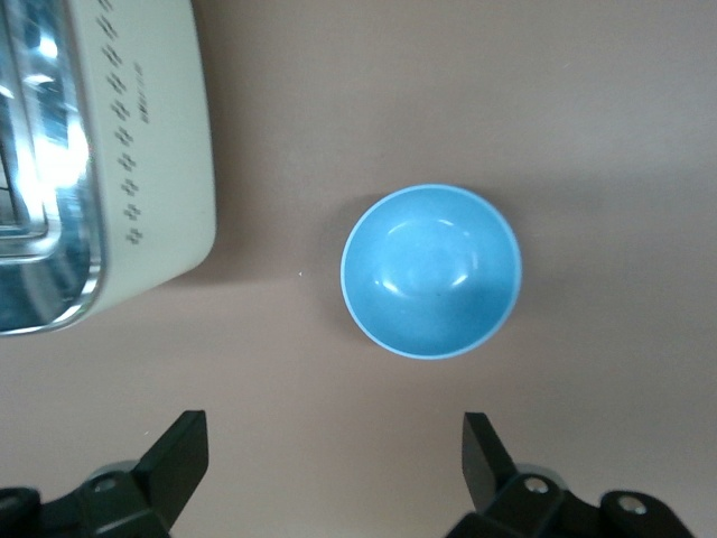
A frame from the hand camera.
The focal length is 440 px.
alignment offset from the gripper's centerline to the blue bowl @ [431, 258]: 7 centimetres to the right, then 6 centimetres up
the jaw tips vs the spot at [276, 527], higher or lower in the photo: higher
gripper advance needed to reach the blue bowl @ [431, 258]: 20 centimetres
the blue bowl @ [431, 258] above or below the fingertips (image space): above
